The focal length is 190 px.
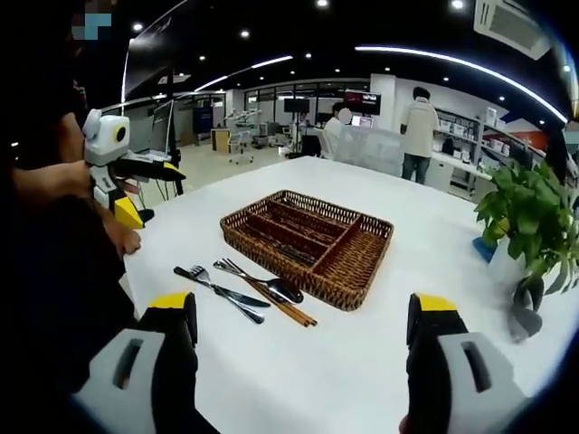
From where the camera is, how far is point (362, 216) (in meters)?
0.476

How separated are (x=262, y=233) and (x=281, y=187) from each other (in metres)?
0.334

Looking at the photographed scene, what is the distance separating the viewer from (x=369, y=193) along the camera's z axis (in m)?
0.737

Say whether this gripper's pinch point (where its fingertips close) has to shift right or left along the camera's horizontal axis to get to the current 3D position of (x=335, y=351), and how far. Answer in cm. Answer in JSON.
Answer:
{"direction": "right", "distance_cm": 4.1}

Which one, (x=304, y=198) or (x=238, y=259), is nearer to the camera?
(x=238, y=259)

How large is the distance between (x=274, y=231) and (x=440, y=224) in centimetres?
55.7

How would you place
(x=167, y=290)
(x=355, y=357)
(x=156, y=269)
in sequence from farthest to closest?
(x=156, y=269) → (x=167, y=290) → (x=355, y=357)

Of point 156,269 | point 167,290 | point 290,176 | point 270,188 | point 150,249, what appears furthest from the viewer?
point 290,176

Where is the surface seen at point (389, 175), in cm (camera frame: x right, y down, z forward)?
(51.3, -20.5, 98.8)

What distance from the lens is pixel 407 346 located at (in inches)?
8.17

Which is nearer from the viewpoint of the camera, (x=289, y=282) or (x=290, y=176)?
(x=289, y=282)

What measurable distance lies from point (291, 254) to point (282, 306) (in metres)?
0.129

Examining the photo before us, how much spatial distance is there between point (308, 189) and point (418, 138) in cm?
174.5

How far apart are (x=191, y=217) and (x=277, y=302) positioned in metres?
0.405

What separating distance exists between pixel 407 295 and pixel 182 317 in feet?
1.222

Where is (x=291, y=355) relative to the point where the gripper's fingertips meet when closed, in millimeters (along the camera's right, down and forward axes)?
(-22, 148, 85)

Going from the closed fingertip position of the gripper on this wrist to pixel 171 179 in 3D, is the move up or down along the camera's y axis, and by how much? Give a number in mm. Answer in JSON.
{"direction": "up", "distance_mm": 111}

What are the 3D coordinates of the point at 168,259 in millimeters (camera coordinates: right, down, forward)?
(-307, 111, 364)

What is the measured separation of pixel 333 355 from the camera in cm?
21.3

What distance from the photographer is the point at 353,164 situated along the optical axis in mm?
1151

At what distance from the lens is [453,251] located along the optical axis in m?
0.404

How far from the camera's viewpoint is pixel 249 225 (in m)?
0.491

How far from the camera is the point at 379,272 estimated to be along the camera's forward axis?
1.191 ft

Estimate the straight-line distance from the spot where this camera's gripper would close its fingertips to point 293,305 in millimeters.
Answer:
198

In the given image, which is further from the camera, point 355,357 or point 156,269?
point 156,269

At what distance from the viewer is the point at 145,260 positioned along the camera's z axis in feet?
1.122

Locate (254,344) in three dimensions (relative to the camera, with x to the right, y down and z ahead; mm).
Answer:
(-65, 194, 226)
